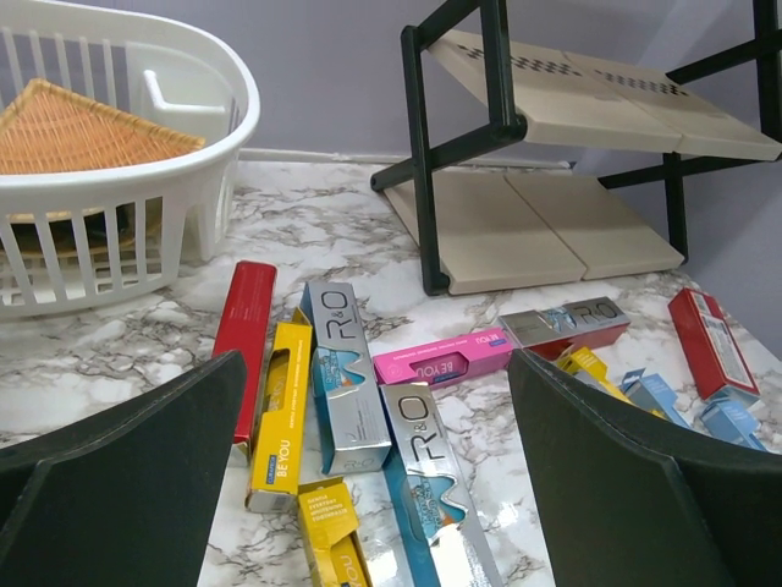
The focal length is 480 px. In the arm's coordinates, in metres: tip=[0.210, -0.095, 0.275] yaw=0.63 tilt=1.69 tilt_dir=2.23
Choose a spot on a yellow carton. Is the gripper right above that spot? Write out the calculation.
Yellow carton: pixel (273, 489)
Spot straight below the gripper: below the picture
Gap right in the picture ≈ -0.020 m
Gap up in the picture ≈ 0.058 m
Picture right, in the arm's axes = (cos(yaw), sin(yaw)) = (cos(0.63), sin(0.63)) = (0.808, 0.589)
Picture up, in the arm's axes = (-sin(yaw), cos(yaw)) = (-0.589, 0.808)
Move = gap right × picture right + gap up × picture up = -0.020 × (0.808, 0.589) + 0.058 × (-0.589, 0.808) = (-0.050, 0.035) m
Target = tip + move = (0.210, -0.095) + (-0.050, 0.035) = (0.160, -0.060) m
Distance to move = √((-0.050)² + 0.035²) = 0.061 m
Lined up (within 0.02 m)? 0.061 ≥ 0.02, so no
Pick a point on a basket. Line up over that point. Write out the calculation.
Basket: pixel (93, 237)
Spot straight below the gripper: below the picture
Gap right in the picture ≈ -0.198 m
Gap up in the picture ≈ 0.219 m
Picture right, in the arm's axes = (cos(yaw), sin(yaw)) = (cos(0.63), sin(0.63)) = (0.808, 0.589)
Picture up, in the arm's axes = (-sin(yaw), cos(yaw)) = (-0.589, 0.808)
Move = gap right × picture right + gap up × picture up = -0.198 × (0.808, 0.589) + 0.219 × (-0.589, 0.808) = (-0.289, 0.060) m
Target = tip + move = (0.210, -0.095) + (-0.289, 0.060) = (-0.079, -0.035) m
Distance to move = √((-0.289)² + 0.060²) = 0.295 m
Lined up already (within 0.02 m)? 0.295 ≥ 0.02, so no
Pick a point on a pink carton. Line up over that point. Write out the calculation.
Pink carton: pixel (449, 361)
Spot straight below the gripper: below the picture
Gap right in the picture ≈ 0.128 m
Gap up in the picture ≈ 0.211 m
Picture right, in the arm's axes = (cos(yaw), sin(yaw)) = (cos(0.63), sin(0.63)) = (0.808, 0.589)
Picture up, in the arm's axes = (-sin(yaw), cos(yaw)) = (-0.589, 0.808)
Move = gap right × picture right + gap up × picture up = 0.128 × (0.808, 0.589) + 0.211 × (-0.589, 0.808) = (-0.021, 0.246) m
Target = tip + move = (0.210, -0.095) + (-0.021, 0.246) = (0.189, 0.151) m
Distance to move = √((-0.021)² + 0.246²) = 0.247 m
Lined up already (within 0.02 m)? 0.247 ≥ 0.02, so no
